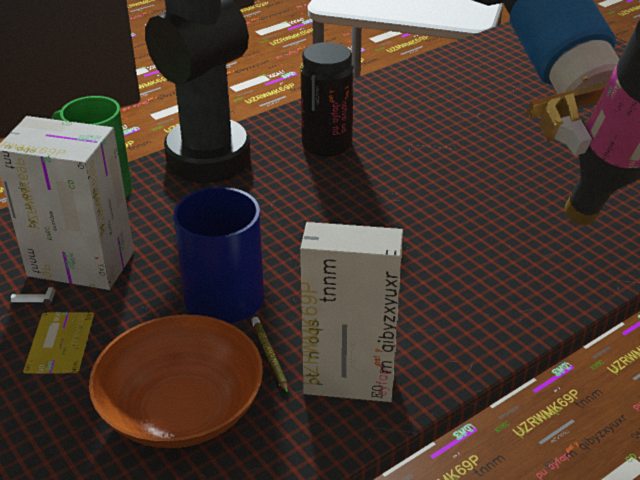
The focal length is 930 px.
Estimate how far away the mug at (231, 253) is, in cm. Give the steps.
Real size ≈ 8.1 cm
Edge pixels: (179, 260), (261, 250)
Apparent size = √((261 − 179)² + (260 − 250)²) = 83 px
Depth = focal length × real size ÷ apparent size = 930 × 8.1 ÷ 83 = 90.8 cm
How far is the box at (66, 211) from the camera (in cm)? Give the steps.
Real size ≈ 17.8 cm
Edge pixels: (51, 119), (78, 284)
Apparent size = √((78 − 51)² + (284 − 119)²) = 167 px
Depth = focal length × real size ÷ apparent size = 930 × 17.8 ÷ 167 = 99.1 cm
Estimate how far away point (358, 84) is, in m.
1.347
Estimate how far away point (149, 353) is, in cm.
89.0
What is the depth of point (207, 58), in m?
1.056
